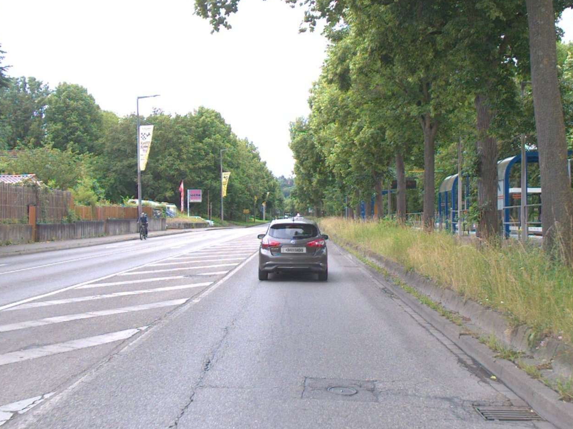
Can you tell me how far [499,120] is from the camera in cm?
1622

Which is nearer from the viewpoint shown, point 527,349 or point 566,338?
point 566,338

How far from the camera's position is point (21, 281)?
1747 cm

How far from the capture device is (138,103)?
210 feet

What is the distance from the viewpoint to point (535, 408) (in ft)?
20.5

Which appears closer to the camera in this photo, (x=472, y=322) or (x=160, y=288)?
(x=472, y=322)

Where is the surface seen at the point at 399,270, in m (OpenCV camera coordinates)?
(2.86, 1.35, 18.73)

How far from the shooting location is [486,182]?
746 inches

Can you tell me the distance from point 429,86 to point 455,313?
17304mm

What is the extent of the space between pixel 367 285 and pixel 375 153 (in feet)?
65.1

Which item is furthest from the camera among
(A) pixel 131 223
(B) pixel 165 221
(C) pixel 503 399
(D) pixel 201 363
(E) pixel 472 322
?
(B) pixel 165 221

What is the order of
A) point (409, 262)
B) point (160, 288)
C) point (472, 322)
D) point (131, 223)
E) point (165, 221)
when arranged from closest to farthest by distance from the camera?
point (472, 322) < point (160, 288) < point (409, 262) < point (131, 223) < point (165, 221)

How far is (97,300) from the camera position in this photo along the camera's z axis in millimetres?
13496

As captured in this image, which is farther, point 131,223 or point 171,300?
point 131,223

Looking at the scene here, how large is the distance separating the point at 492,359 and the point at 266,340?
2765 mm

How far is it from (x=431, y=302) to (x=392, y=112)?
20.6 m

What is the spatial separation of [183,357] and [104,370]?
97 centimetres

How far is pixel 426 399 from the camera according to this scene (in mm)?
6461

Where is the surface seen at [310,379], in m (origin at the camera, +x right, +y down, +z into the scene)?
(0.23, 1.51, 7.15)

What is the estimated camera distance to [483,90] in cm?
1691

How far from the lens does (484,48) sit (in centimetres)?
1553

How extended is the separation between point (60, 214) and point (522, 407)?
40408 mm

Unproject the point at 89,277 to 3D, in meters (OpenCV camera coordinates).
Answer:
(-4.93, 1.51, 18.77)
